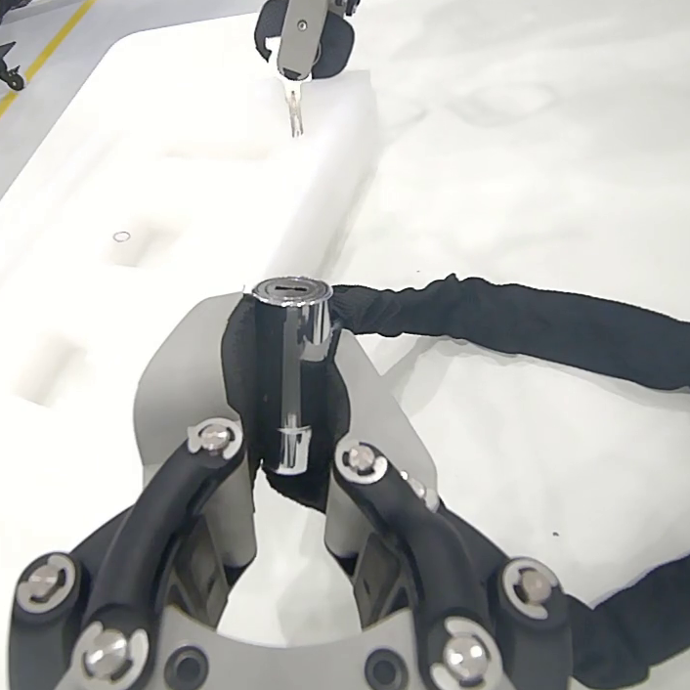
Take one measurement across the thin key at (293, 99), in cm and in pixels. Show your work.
Real span: about 3.3 cm
Opposite edges: (292, 80), (295, 135)
Span in pixels = sqrt((295 - 292)^2 + (135 - 80)^2) = 55 px
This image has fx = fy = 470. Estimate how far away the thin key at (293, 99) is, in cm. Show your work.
Distance = focal length * real span / span in pixels = 470 * 3.3 / 55 = 28.2 cm
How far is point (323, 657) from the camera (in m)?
0.060
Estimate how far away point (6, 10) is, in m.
2.832
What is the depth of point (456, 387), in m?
0.227
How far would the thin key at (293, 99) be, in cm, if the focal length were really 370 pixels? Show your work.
Distance = focal length * real span / span in pixels = 370 * 3.3 / 55 = 22.2 cm
